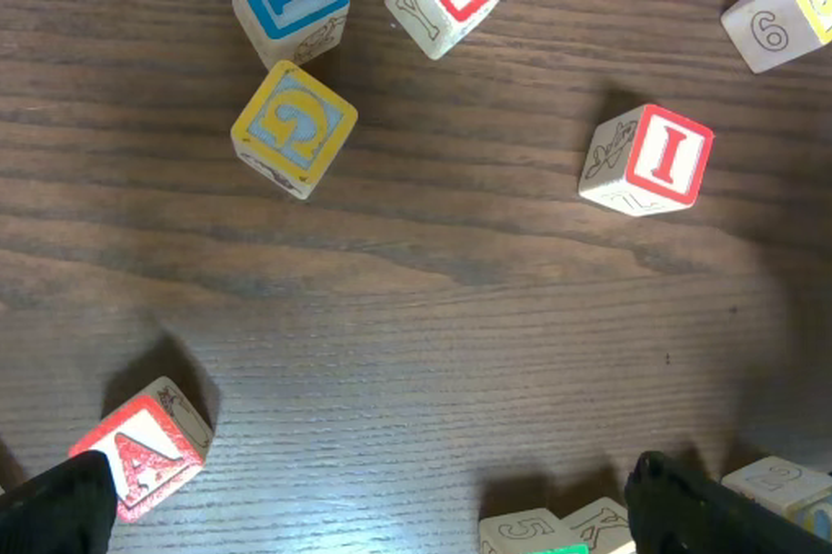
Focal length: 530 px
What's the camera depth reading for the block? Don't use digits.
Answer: Sixteen centimetres.
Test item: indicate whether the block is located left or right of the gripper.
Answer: Left.
